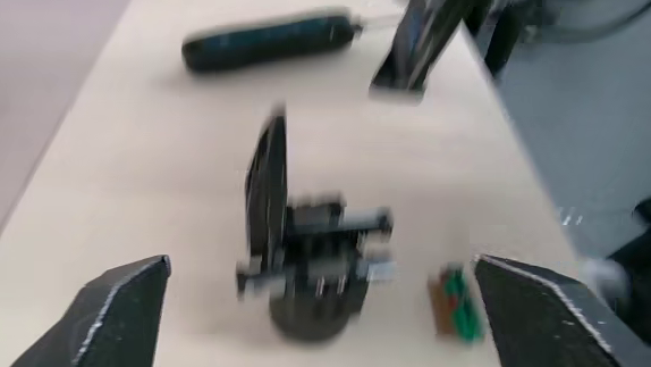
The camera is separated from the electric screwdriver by 41.2 cm.
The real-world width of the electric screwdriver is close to 3.6 cm.
